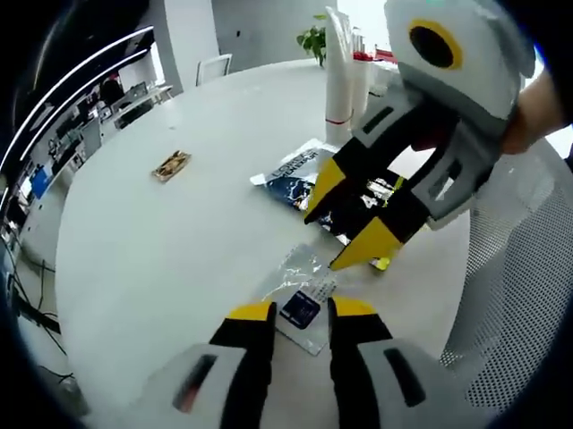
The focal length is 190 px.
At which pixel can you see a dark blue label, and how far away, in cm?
(301, 309), 12.1 cm

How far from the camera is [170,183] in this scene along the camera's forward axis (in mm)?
223

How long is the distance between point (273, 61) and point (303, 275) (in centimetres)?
320.3

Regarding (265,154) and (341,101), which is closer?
(341,101)

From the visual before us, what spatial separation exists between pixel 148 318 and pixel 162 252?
0.07 m

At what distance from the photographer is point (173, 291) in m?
0.13

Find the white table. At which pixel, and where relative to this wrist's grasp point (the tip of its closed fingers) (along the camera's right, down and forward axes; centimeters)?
[180, 242], offset (-10.6, -2.2, 3.8)

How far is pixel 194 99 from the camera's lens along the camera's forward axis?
543 mm

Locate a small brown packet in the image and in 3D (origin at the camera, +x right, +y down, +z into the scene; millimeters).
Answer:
(170, 165), at (-191, -76, 251)

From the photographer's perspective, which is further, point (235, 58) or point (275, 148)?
point (235, 58)

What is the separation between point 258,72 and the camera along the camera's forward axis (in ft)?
2.51

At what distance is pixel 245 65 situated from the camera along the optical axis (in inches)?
97.09

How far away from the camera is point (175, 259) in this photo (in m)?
0.15

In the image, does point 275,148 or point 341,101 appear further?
point 275,148

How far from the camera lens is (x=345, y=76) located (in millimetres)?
172

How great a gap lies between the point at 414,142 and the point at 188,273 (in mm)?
202

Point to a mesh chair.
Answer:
(511, 296)

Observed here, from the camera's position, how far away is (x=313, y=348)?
10.3 centimetres

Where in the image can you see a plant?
(314, 41)

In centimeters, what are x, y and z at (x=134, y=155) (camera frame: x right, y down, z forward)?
(-36.4, -13.5, 31.4)

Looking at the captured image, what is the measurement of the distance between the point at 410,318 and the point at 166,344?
0.19 metres

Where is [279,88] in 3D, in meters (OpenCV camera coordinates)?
(-0.032, -0.382, 0.481)
